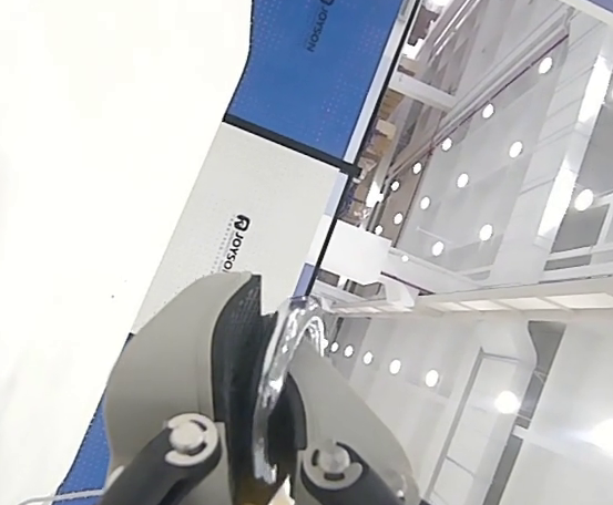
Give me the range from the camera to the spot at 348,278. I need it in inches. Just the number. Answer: 251.2
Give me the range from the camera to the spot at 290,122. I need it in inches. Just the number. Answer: 133.7
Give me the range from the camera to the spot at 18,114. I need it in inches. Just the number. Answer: 7.7
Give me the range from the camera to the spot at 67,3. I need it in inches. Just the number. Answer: 8.0
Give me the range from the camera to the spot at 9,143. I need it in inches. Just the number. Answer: 7.7
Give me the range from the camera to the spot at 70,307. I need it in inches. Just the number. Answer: 13.9
